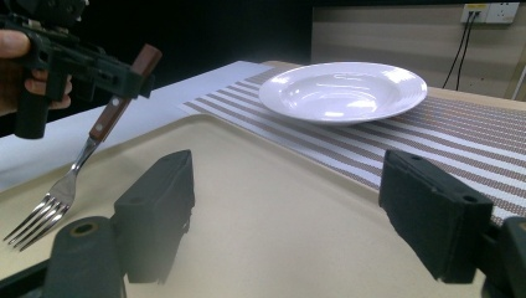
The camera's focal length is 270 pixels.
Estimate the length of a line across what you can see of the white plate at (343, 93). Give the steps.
Actual size: about 20.1 cm
Edge pixels: (259, 93), (426, 93)
Apparent size = 426 - 259 = 167 px
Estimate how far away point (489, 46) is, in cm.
114.1
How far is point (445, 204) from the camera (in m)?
0.061
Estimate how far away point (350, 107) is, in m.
0.359
